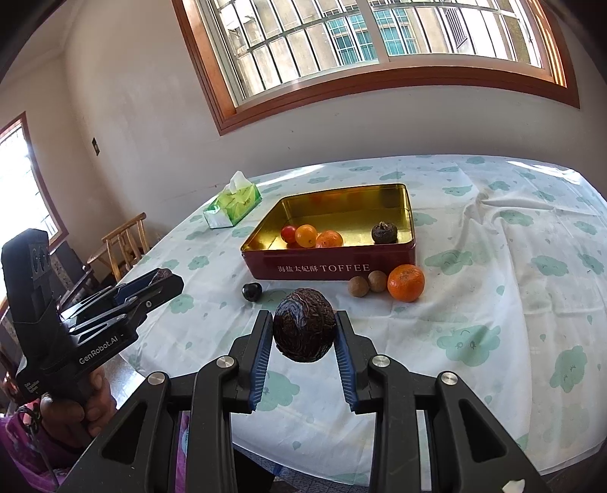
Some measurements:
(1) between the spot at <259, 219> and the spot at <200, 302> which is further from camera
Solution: The spot at <259, 219>
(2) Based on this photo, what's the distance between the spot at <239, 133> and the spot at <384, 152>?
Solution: 0.622 m
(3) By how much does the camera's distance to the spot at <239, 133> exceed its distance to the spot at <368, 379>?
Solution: 0.836 m
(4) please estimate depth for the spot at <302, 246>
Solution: 0.364 m
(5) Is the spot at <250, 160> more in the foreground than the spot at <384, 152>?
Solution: Nope
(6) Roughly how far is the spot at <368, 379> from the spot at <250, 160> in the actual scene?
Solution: 1.064 m
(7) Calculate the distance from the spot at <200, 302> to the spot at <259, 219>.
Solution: 0.249 m
